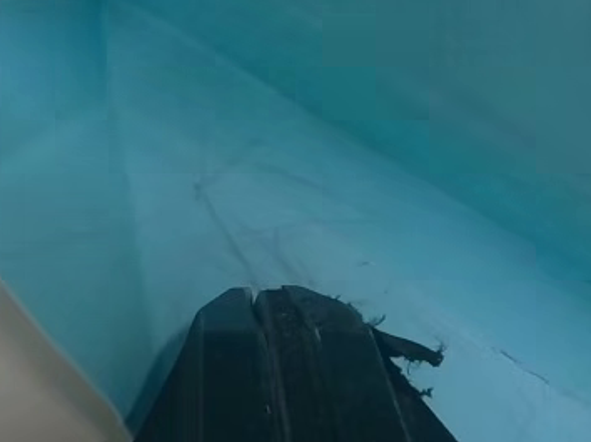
<question>In this picture, how far from the camera is pixel (226, 209), in m?</question>
<answer>Around 0.113 m.</answer>
<question>In this picture, how far from the camera is pixel (106, 334), in m?</question>
<answer>Around 0.090 m.</answer>
<question>In this picture, how far from the camera is pixel (403, 342), in m?</question>
<answer>Around 0.107 m.</answer>
<question>In this picture, how far from the camera is pixel (157, 311), in m?</question>
<answer>Around 0.095 m.</answer>
<question>In this picture, how far from the camera is pixel (167, 125), in m?</question>
<answer>Around 0.119 m.</answer>
<question>In this picture, how far from the camera is pixel (421, 344), in m?</question>
<answer>Around 0.108 m.</answer>
